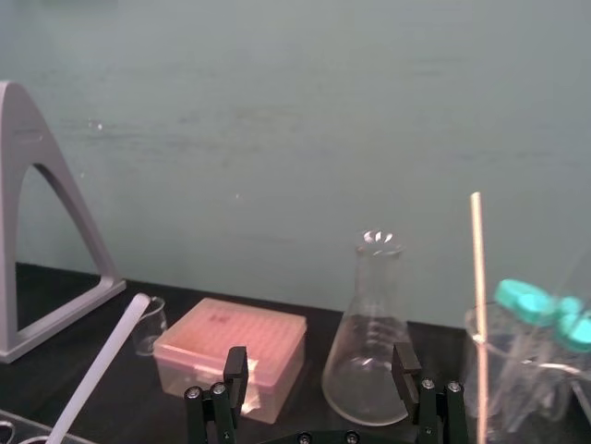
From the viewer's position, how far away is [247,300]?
481 millimetres

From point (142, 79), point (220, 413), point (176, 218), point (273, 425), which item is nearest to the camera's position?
point (220, 413)

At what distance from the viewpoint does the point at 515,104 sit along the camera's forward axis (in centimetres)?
54.0

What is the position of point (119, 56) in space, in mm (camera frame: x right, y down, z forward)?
(-353, -336, 709)

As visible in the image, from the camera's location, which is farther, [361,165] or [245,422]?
[361,165]

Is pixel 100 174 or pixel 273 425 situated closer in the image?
pixel 273 425

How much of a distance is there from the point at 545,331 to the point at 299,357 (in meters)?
0.20

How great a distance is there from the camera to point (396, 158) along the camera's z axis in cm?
61.8

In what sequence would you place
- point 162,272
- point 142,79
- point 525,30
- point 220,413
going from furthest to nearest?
point 162,272 > point 142,79 > point 525,30 > point 220,413

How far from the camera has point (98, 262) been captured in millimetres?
482

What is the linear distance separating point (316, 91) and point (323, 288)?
1.253 ft

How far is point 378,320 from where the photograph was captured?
0.934 ft

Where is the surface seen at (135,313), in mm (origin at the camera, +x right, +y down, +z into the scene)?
(-74, 39, 164)

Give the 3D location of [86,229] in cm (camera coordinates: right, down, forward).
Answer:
(-26.6, 0.2, 45.1)

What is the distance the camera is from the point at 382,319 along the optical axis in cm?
28.5

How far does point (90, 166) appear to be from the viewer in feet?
2.70

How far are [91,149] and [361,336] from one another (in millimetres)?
774

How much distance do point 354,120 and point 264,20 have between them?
22.5cm

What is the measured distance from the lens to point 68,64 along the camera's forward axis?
29.50 inches

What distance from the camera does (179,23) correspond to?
65.1 cm

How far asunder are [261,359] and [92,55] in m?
0.73

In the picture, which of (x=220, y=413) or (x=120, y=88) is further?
(x=120, y=88)

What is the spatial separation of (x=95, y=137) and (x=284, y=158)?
441mm
